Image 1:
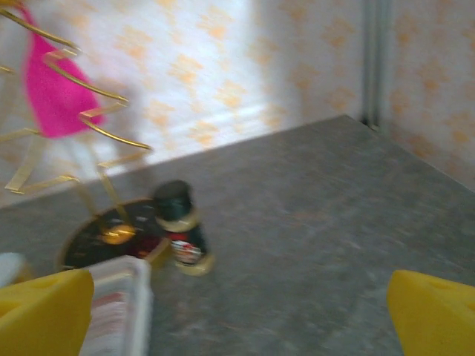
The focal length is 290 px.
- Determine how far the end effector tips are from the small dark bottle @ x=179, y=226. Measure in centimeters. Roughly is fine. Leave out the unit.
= 20
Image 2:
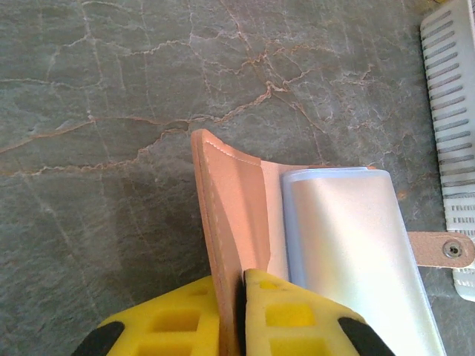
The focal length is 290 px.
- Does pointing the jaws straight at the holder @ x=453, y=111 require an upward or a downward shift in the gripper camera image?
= up
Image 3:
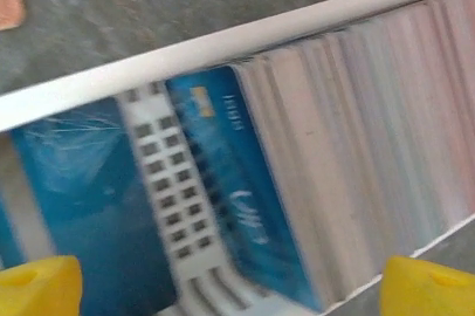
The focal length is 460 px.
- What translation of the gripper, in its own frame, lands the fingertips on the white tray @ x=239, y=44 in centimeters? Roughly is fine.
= 0 to the right; 3 up; 8 forward
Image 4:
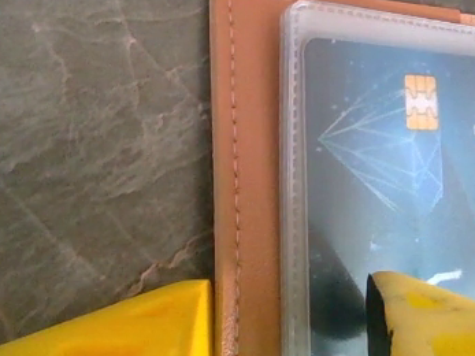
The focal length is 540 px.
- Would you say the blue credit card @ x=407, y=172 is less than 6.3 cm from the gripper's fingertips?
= yes
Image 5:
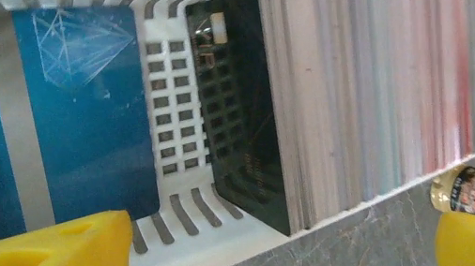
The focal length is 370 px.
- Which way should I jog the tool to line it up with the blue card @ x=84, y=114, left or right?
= left
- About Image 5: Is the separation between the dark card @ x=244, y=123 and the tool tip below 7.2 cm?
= yes
